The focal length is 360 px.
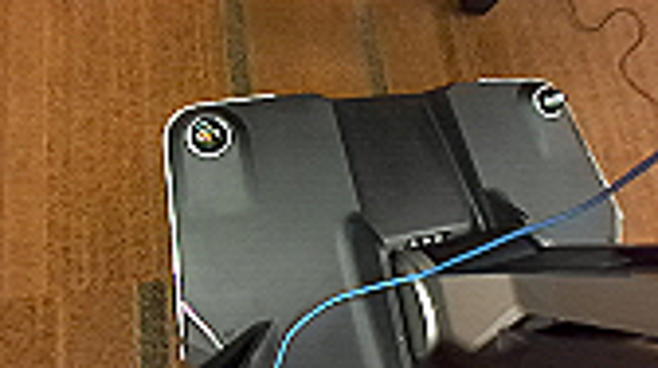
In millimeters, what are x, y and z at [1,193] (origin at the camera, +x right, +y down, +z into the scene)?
(-587, 17, 637)

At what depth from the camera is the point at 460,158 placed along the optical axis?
545 mm

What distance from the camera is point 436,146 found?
554 mm

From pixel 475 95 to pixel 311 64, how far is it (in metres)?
0.397

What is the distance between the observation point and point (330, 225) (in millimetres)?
434

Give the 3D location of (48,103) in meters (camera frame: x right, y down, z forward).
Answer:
(-0.536, -0.154, 0.680)

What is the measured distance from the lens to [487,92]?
0.583 meters

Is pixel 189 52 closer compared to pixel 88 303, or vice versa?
pixel 88 303

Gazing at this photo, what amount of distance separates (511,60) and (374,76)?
0.412 metres

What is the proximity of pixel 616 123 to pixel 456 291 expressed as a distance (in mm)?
1033

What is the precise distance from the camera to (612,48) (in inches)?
41.86

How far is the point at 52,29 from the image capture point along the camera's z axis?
703 millimetres

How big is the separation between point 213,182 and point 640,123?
4.014 ft

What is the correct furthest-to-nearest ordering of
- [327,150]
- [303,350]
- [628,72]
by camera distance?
[628,72] > [327,150] > [303,350]

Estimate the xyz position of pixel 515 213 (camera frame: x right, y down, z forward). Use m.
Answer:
(0.270, 0.042, 0.514)

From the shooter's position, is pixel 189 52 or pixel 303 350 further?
pixel 189 52

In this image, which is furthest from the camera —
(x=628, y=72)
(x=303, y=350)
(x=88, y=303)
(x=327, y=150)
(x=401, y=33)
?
(x=628, y=72)

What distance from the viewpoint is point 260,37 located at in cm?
80.3

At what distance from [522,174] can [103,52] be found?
0.810 m

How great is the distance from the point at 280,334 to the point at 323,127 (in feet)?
0.852

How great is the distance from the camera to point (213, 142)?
0.438 meters

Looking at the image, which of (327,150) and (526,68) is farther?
(526,68)

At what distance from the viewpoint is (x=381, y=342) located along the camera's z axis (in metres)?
0.384
